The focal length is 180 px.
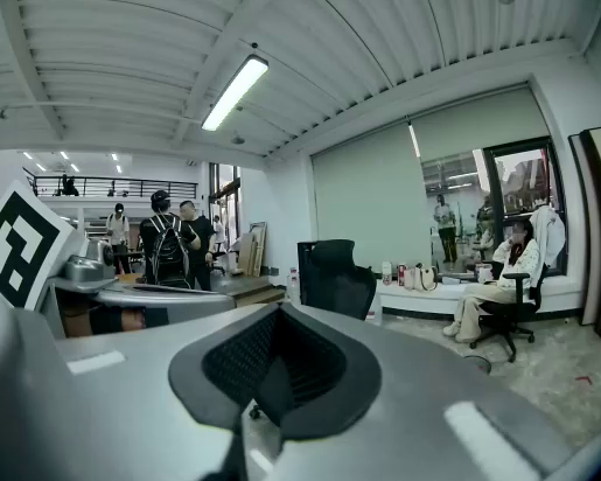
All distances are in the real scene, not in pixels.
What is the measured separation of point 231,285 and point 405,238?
3099mm

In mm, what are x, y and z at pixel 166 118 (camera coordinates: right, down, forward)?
(-1848, -1646, 1682)

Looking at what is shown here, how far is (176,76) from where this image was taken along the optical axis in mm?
1080

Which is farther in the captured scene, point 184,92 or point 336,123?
point 336,123

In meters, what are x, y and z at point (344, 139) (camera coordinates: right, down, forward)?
(0.756, -1.638, 2.580)

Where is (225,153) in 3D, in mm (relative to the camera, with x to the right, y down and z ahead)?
(-1429, -1654, 2942)

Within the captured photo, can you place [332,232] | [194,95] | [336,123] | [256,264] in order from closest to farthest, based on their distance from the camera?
[194,95] < [336,123] < [332,232] < [256,264]

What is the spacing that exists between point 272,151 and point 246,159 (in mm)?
568

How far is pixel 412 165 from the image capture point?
2.02 m

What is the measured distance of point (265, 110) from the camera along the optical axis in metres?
2.04

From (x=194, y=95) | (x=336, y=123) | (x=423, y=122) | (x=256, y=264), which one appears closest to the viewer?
(x=194, y=95)

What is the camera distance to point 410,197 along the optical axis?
2123mm

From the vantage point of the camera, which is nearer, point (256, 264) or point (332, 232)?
point (332, 232)

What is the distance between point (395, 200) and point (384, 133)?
3.259 feet

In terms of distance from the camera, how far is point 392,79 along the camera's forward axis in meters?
1.56

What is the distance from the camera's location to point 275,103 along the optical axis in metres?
1.92

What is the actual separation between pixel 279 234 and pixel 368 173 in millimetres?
2051

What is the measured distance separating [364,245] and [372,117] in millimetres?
1874

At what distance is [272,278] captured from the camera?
3.74 meters

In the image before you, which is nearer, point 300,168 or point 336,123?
point 336,123

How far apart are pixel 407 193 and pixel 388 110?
1146 mm

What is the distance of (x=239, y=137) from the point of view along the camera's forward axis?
2.10 m

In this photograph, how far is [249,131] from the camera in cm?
250.0
